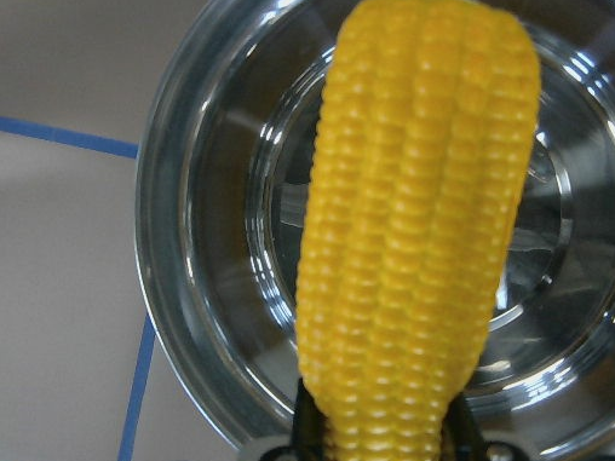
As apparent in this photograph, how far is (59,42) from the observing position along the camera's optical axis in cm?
40.1

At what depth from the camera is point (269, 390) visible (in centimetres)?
24.2

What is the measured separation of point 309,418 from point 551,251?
196 mm

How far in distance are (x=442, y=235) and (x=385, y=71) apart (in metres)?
0.037

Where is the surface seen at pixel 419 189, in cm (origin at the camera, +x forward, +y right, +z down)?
(11.8, 2.4, -0.9)

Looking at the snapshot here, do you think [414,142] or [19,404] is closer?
[414,142]

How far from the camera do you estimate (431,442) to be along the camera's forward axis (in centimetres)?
13.4

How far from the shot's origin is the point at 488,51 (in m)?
0.113

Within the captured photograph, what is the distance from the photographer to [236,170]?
27.7cm

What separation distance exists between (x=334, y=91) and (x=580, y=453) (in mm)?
177

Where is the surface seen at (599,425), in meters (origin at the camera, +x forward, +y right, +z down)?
(0.218, 0.115, 0.077)

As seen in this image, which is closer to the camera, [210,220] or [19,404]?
[210,220]

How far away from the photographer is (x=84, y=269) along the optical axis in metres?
0.399

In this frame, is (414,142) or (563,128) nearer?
(414,142)

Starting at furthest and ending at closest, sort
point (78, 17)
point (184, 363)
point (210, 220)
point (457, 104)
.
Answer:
point (78, 17)
point (210, 220)
point (184, 363)
point (457, 104)

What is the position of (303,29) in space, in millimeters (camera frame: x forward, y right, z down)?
(250, -2, -91)

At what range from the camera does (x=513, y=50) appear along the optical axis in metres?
0.114

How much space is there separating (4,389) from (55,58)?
24.1 cm

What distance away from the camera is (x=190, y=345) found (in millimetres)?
238

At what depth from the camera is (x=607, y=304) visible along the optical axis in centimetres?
26.4

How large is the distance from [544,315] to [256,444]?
207mm

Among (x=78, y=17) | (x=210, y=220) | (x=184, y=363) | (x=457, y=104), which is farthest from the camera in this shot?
(x=78, y=17)

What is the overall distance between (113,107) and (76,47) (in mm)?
52
